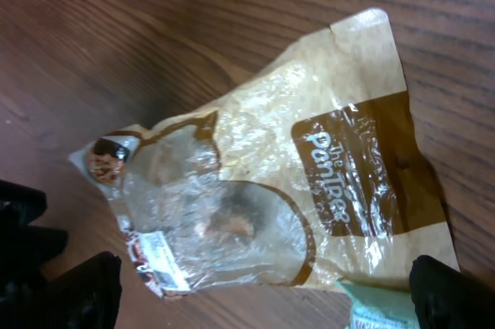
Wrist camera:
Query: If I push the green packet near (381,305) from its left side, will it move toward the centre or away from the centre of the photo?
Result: away from the centre
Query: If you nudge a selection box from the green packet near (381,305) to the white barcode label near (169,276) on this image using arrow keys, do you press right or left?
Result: left
